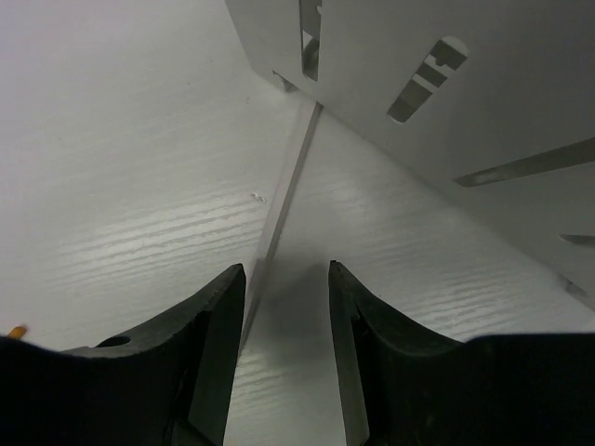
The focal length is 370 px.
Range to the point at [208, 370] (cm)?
The point at [208, 370] sits about 9 cm away.
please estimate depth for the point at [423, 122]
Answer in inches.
4 in from the camera.
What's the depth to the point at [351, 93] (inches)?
Around 5 in.
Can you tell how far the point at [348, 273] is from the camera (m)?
It's about 0.13 m away.
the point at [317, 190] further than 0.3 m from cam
No
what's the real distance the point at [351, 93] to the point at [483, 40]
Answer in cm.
About 6 cm apart.
